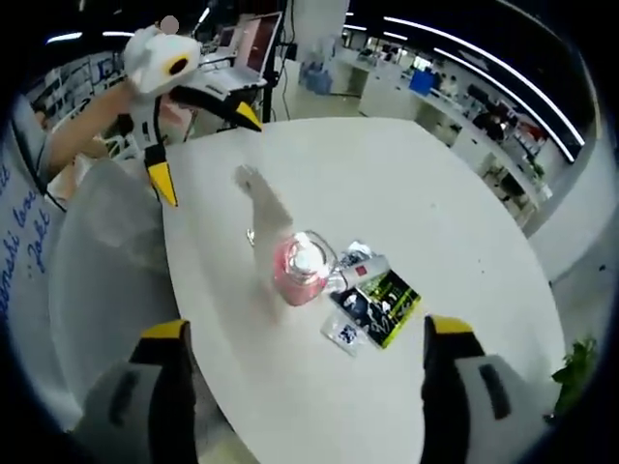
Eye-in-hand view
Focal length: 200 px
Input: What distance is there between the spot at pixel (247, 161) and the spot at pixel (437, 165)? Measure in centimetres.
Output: about 64.7 centimetres
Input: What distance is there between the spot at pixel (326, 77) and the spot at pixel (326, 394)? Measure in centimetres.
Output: about 367.1 centimetres
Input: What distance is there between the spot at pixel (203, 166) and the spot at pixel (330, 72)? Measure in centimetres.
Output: about 347.6 centimetres
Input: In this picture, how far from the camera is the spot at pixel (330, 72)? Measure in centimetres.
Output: about 268.7 centimetres
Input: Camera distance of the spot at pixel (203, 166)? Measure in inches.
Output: about 16.4 inches
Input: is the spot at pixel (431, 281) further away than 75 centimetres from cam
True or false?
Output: false
